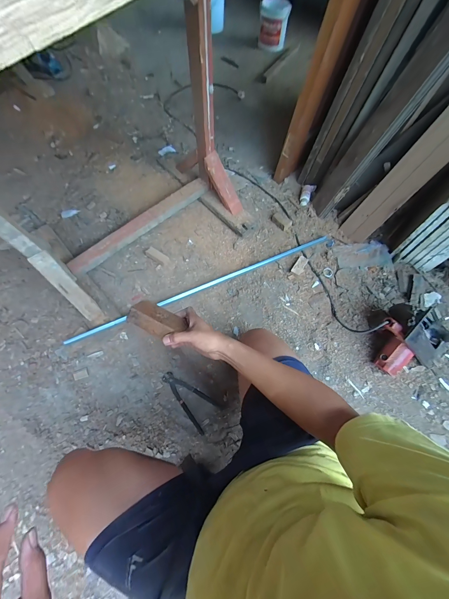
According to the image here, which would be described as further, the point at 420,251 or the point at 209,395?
the point at 420,251

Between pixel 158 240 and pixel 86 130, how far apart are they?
752mm

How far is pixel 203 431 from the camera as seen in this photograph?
0.783m

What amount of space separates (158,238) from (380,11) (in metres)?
0.934

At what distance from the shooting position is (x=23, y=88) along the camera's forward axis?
1306 millimetres

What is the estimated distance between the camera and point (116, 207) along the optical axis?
1080 millimetres

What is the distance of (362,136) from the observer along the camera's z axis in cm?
85.4

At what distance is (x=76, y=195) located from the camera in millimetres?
1121

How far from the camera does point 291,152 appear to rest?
1.071 m

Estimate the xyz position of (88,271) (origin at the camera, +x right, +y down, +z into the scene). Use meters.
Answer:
(-0.519, -0.108, 0.949)

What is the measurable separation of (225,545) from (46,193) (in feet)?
4.560

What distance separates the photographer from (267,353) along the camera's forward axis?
0.710 m

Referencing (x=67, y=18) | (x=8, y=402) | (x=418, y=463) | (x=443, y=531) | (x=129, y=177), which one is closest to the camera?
(x=67, y=18)

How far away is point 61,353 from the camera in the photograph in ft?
2.827

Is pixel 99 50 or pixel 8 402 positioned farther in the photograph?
pixel 99 50

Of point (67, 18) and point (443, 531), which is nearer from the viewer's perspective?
point (67, 18)

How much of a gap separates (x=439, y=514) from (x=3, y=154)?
1787 millimetres

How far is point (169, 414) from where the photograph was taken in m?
0.792

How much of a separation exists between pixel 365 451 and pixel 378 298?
0.816 metres

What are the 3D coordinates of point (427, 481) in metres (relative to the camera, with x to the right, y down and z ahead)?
(0.178, 0.160, 0.218)

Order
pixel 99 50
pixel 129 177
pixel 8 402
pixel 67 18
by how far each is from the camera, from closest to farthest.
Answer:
pixel 67 18
pixel 8 402
pixel 129 177
pixel 99 50

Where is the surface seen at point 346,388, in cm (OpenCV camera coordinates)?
(41.0, 29.9, 83.6)

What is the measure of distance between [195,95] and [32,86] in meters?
1.187
